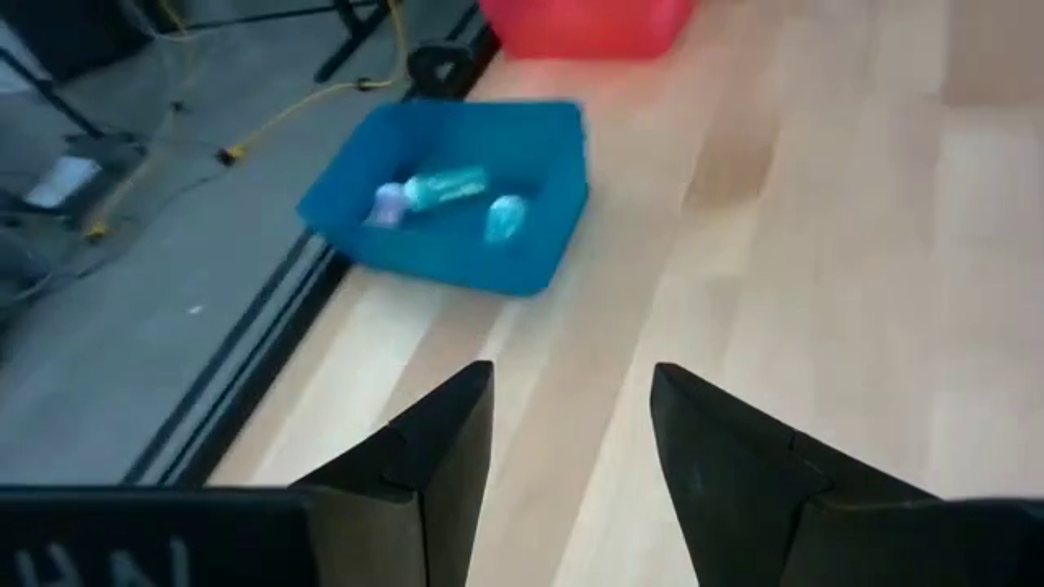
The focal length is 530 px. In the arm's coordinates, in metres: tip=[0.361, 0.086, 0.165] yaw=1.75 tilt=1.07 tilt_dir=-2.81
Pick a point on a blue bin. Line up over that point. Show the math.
Blue bin: at (418, 137)
Going straight down, the gripper lands at: (652, 579)
Error right in the picture ≈ -0.138 m
Error up in the picture ≈ 0.326 m
Picture right, in the arm's axes = (cos(yaw), sin(yaw)) = (cos(1.75), sin(1.75)) = (-0.178, 0.984)
Picture up, in the arm's axes = (-sin(yaw), cos(yaw)) = (-0.984, -0.178)
Move = error right × picture right + error up × picture up = -0.138 × (-0.178, 0.984) + 0.326 × (-0.984, -0.178) = (-0.296, -0.194) m
Target = tip + move = (0.361, 0.086) + (-0.296, -0.194) = (0.065, -0.108) m
Distance to move = √((-0.296)² + (-0.194)²) = 0.354 m
Lined up already (within 0.02 m)? 0.354 ≥ 0.02, so no
